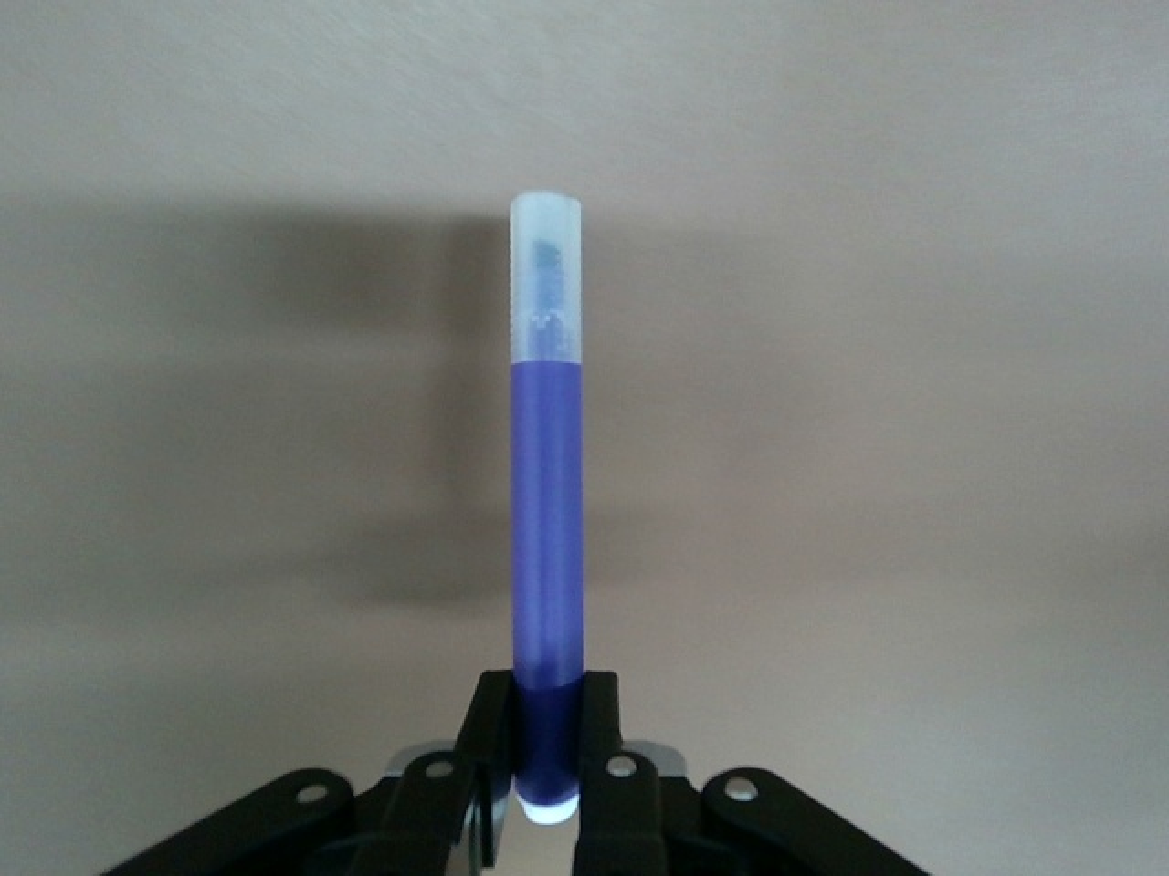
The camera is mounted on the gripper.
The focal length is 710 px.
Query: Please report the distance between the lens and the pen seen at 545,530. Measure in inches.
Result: I'd say 5.7 inches.
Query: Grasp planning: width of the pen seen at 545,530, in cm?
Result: Close to 1.4 centimetres.
